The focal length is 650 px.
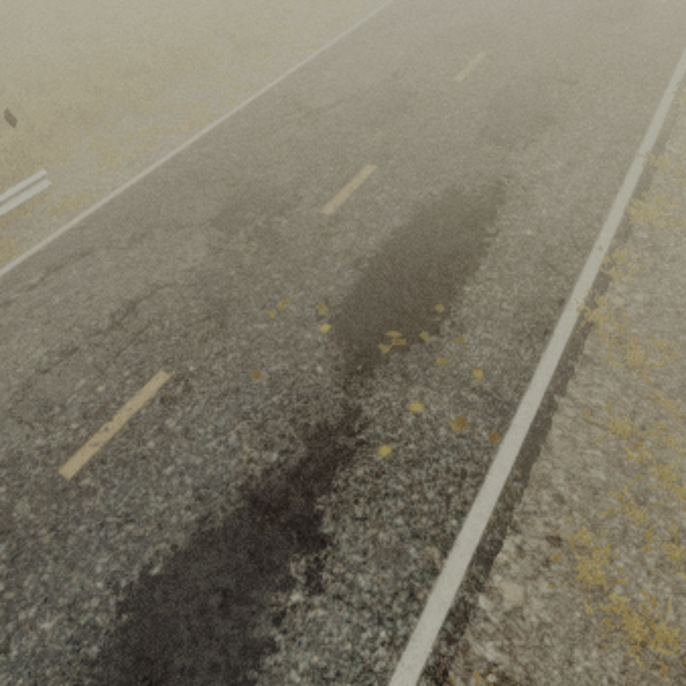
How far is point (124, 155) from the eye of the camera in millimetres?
11547

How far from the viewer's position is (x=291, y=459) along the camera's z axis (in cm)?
648

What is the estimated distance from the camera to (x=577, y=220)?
9186 mm

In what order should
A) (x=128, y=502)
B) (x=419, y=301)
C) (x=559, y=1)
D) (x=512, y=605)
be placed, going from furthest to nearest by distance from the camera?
(x=559, y=1) → (x=419, y=301) → (x=128, y=502) → (x=512, y=605)

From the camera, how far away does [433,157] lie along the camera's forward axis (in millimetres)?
10434

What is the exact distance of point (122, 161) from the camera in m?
11.5

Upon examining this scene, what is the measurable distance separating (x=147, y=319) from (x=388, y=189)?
418cm

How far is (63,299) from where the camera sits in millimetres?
8379

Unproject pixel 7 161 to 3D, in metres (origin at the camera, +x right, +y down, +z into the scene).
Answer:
(-6.32, -3.43, 11.48)

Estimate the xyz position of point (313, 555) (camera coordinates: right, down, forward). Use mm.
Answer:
(-280, 1808, 5821)

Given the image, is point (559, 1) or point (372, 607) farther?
point (559, 1)

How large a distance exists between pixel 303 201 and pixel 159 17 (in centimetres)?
1099

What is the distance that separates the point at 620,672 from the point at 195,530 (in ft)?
11.7

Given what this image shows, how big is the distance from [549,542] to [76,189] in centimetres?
920

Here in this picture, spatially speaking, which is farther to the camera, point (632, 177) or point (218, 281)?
point (632, 177)

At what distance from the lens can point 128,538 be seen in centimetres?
591

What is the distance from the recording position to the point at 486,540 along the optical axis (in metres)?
5.99

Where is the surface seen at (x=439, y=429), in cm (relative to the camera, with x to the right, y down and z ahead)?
(94, 83, 674)

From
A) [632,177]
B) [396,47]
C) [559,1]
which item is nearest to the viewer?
[632,177]

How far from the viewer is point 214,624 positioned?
213 inches

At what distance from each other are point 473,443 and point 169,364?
3442mm

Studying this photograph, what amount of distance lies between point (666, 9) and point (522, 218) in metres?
9.41

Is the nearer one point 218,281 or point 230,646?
point 230,646
